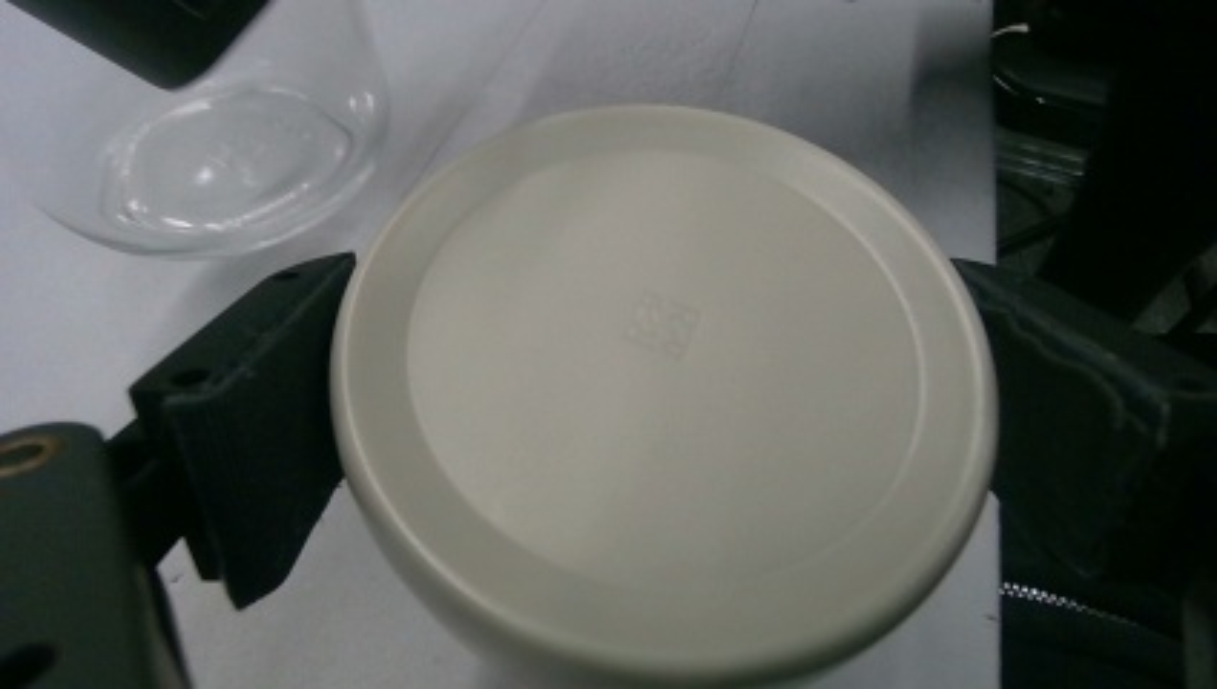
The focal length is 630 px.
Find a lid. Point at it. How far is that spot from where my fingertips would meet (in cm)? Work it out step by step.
Where the fingertips would meet: pixel (636, 317), depth ≈ 10.8 cm
Lid: pixel (661, 388), depth ≈ 7.3 cm
Ahead = object depth - fingertip depth = 7.3 - 10.8 = -3.5 cm
Right of the fingertips ≈ 0.1 cm
Down from the fingertips ≈ 1.0 cm
Distance = √(ahead² + right² + down²) = √((-3.5)² + 0.1² + 1.0²) = 3.6 cm
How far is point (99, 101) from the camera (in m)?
0.242
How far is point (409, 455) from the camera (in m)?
0.068
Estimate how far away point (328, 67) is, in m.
0.258
